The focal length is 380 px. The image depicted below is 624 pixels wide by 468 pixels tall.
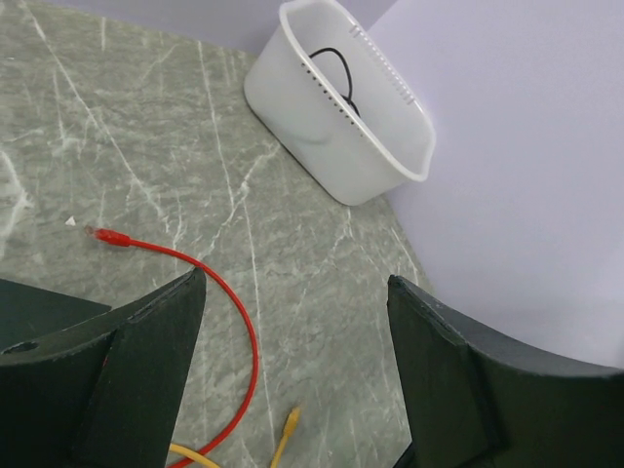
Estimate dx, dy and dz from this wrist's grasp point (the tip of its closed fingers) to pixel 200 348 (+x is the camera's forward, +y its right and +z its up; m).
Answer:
(0.250, -0.110, -0.100)

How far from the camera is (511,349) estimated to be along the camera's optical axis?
3.11 inches

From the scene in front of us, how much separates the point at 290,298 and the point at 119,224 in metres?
0.228

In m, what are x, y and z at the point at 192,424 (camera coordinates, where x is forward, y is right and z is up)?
(0.361, -0.113, -0.179)

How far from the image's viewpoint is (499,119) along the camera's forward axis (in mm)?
688

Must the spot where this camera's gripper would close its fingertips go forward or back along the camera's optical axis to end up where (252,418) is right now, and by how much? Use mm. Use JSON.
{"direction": "forward", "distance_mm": 254}

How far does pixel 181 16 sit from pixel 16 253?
16.80 inches

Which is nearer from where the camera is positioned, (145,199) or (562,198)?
(145,199)

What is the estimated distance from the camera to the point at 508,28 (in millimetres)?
655

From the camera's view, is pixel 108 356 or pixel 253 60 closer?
pixel 108 356

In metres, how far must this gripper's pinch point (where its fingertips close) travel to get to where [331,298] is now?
0.425

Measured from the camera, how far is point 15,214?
0.337 meters

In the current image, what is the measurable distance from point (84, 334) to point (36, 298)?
0.275m

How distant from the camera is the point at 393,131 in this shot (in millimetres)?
784

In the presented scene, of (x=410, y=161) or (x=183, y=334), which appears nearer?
(x=183, y=334)

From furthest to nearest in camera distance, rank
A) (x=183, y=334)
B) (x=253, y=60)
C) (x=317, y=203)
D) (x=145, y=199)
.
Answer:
(x=253, y=60) → (x=317, y=203) → (x=145, y=199) → (x=183, y=334)

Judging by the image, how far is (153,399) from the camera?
4.03 inches

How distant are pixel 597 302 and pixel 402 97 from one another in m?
0.510

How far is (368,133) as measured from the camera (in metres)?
0.542

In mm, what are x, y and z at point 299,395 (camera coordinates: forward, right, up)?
(456, -13, -190)

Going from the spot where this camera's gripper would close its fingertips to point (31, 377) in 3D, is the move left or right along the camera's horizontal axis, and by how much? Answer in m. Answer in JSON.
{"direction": "left", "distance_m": 0.037}

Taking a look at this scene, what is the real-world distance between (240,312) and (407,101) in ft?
1.788

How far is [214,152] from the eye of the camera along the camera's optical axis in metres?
0.533

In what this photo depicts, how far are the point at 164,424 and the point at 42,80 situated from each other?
1.467 ft

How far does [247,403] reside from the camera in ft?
1.321

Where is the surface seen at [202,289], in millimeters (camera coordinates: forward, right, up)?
(149, -42, -20)

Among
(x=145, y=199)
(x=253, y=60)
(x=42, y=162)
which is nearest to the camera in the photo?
(x=42, y=162)
